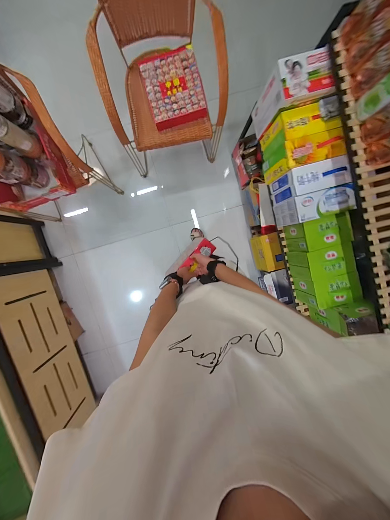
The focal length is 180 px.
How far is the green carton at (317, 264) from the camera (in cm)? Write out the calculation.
Edges: (289, 268), (354, 258)
True size ≈ 32.8 cm
Size in the image = √((354 − 289)² + (268 − 258)²) = 66 px
Depth = focal length × true size ÷ size in the image = 180 × 32.8 ÷ 66 = 89.5 cm
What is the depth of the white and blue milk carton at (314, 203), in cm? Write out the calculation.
Edges: (274, 215), (354, 195)
True size ≈ 39.0 cm
Size in the image = √((354 − 274)² + (215 − 195)²) = 82 px
Depth = focal length × true size ÷ size in the image = 180 × 39.0 ÷ 82 = 85.6 cm
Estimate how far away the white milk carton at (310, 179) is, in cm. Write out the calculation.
Edges: (270, 190), (349, 167)
True size ≈ 38.3 cm
Size in the image = √((349 − 270)² + (190 − 167)²) = 82 px
Depth = focal length × true size ÷ size in the image = 180 × 38.3 ÷ 82 = 84.1 cm
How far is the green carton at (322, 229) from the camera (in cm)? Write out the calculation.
Edges: (286, 241), (351, 225)
True size ≈ 33.0 cm
Size in the image = √((351 − 286)² + (241 − 225)²) = 67 px
Depth = focal length × true size ÷ size in the image = 180 × 33.0 ÷ 67 = 88.7 cm
